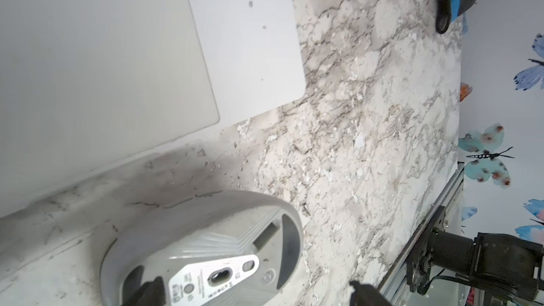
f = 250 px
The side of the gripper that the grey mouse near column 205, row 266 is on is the left.
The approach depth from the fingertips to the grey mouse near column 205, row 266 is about 0.018 meters.
